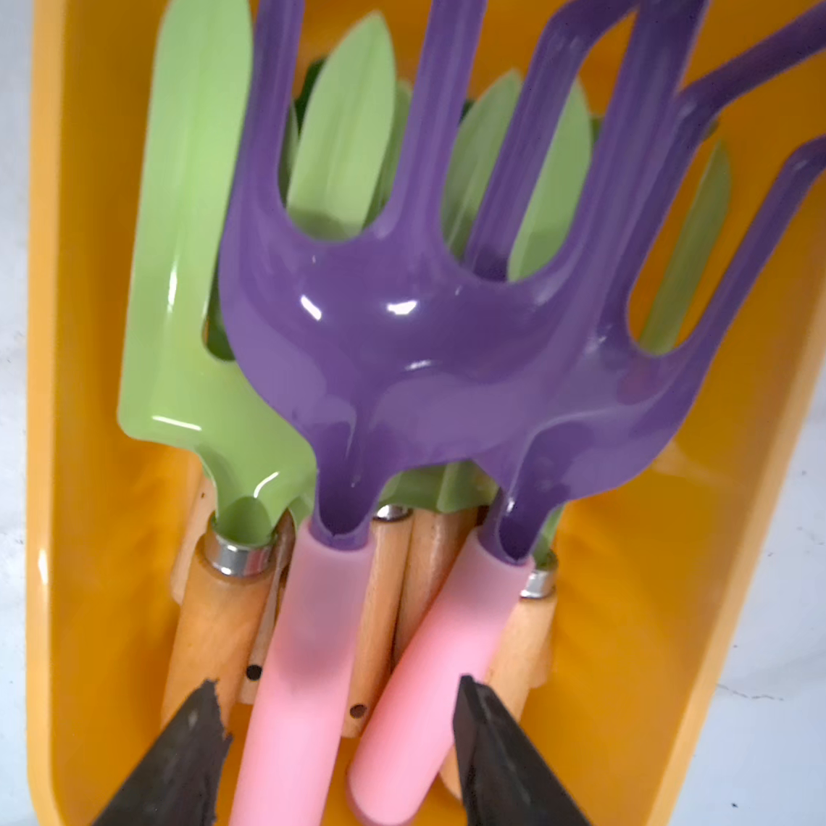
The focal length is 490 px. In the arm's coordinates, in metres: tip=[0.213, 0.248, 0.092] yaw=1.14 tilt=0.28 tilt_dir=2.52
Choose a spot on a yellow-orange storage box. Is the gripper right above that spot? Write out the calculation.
Yellow-orange storage box: pixel (59, 378)
Where the gripper would land: (346, 668)
Offset right in the image ~ -0.054 m
Offset up in the image ~ 0.060 m
Image right, in the arm's axes = (cos(yaw), sin(yaw)) = (cos(1.14), sin(1.14)) = (0.418, 0.909)
Image up, in the arm's axes = (-sin(yaw), cos(yaw)) = (-0.909, 0.418)
Move = offset right * image right + offset up * image up = -0.054 * (0.418, 0.909) + 0.060 * (-0.909, 0.418) = (-0.077, -0.024) m
Target = tip + move = (0.213, 0.248) + (-0.077, -0.024) = (0.136, 0.224) m
Length of the move = sqrt((-0.077)**2 + (-0.024)**2) = 0.081 m
Lined up (within 0.02 m)? 0.081 >= 0.02, so no
